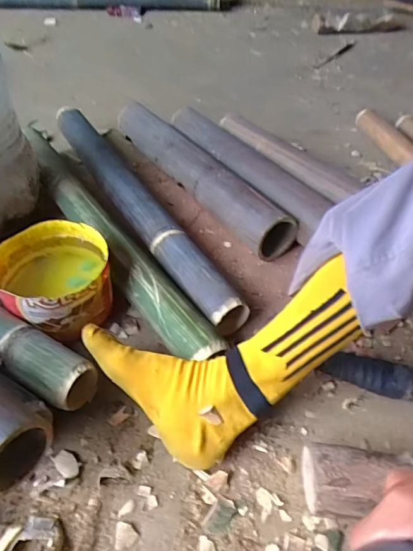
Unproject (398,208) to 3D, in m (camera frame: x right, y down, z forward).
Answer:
(0.188, -0.066, 0.420)

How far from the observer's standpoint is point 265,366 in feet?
1.524

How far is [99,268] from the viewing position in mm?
646

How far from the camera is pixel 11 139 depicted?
0.663 m

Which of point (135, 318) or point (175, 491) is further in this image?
point (135, 318)

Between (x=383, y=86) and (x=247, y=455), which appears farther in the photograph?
(x=383, y=86)

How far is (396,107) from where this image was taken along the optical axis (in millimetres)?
1237

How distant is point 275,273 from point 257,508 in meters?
0.346

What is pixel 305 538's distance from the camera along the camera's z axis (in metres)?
0.439

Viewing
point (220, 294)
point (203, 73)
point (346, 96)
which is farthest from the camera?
point (203, 73)

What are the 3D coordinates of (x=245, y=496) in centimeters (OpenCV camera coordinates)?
(4.3, 24.0, 46.5)

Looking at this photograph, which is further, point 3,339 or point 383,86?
point 383,86

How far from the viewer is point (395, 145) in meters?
0.906

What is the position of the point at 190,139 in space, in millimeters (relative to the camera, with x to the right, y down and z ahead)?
(-32, -265, 842)

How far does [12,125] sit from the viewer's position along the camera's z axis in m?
0.664

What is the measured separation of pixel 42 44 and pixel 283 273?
119.2cm

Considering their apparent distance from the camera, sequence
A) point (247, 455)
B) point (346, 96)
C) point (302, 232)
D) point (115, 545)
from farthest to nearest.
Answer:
1. point (346, 96)
2. point (302, 232)
3. point (247, 455)
4. point (115, 545)

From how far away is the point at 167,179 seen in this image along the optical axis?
856 millimetres

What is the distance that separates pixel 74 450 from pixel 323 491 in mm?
276

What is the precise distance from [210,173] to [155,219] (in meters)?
0.134

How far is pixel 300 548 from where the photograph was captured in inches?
17.00

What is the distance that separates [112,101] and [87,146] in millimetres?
277

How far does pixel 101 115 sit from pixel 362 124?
624mm
